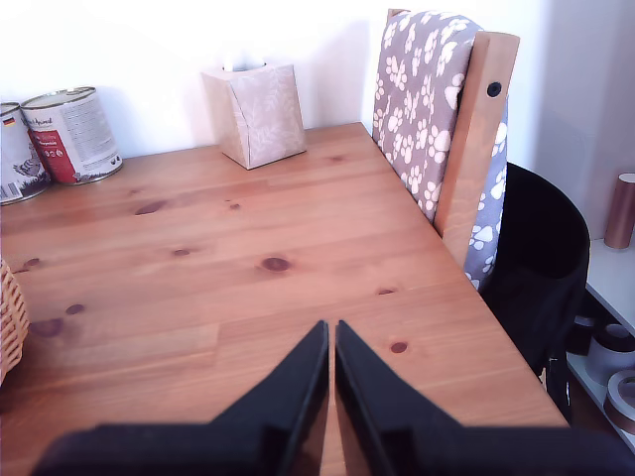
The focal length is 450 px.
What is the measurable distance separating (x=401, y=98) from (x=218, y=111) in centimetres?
27.2

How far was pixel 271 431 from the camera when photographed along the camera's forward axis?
0.061 meters

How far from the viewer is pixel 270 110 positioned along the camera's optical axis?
0.610 meters

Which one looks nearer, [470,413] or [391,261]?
[470,413]

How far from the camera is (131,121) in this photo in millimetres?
720

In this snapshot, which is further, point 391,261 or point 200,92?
point 200,92

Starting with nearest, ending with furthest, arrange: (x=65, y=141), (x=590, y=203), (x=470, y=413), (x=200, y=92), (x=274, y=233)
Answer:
1. (x=470, y=413)
2. (x=274, y=233)
3. (x=65, y=141)
4. (x=200, y=92)
5. (x=590, y=203)

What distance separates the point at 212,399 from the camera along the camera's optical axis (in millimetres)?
287

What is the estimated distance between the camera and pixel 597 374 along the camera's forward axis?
1045 mm

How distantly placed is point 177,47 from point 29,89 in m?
0.235

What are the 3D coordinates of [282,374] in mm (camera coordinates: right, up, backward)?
(-9, -29, -97)

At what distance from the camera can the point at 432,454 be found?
53 millimetres

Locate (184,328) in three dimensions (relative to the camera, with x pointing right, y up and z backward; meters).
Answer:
(-0.109, -0.069, -0.351)

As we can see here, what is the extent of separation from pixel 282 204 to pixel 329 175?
0.089m

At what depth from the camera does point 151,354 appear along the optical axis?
33.0 centimetres

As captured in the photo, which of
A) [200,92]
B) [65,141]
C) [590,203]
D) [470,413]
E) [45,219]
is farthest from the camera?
[590,203]

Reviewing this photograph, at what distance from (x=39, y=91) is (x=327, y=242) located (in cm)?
55.1

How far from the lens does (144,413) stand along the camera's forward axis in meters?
0.285

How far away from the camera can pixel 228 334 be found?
33.8 cm

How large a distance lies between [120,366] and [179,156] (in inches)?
18.07

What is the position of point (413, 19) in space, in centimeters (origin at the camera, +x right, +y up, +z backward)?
(9.9, 24.7, -50.3)

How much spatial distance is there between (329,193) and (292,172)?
9.6 centimetres

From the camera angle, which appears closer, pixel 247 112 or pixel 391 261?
pixel 391 261
